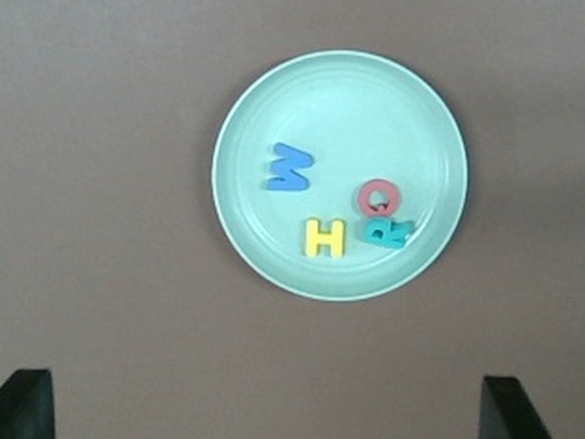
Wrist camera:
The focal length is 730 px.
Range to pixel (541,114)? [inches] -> About 22.7 in.
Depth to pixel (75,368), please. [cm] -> 63.8 cm.
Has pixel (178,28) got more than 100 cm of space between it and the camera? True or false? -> False.
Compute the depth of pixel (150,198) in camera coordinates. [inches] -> That's 23.6 in.
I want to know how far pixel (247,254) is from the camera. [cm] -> Somewhere near 58.8 cm.
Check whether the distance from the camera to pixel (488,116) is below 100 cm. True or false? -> True.
